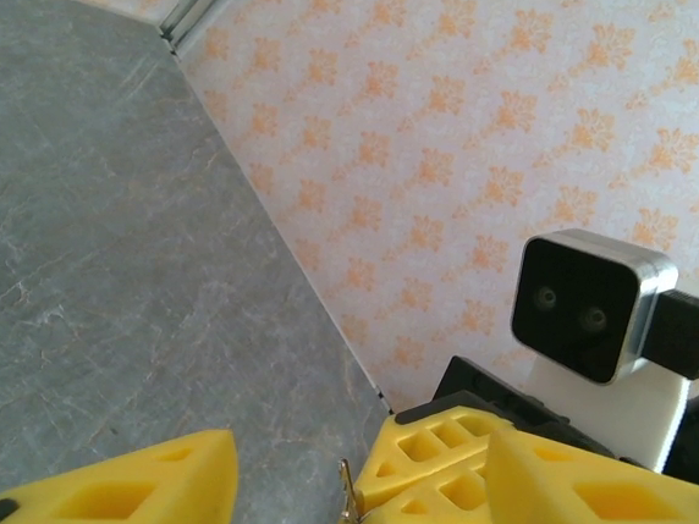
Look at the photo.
When pixel (159, 276) and pixel (698, 508) are compared by distance to the camera, the closer is pixel (698, 508).
The estimated depth of pixel (109, 145) from the camera is 514 mm.
Of pixel (32, 9) and pixel (3, 80), the camera is farther from pixel (32, 9).
The 3D distance between pixel (32, 9) and pixel (119, 324) comes to 376 mm.
Checking pixel (550, 31) against pixel (119, 324), the farther from the camera turns out to be pixel (550, 31).
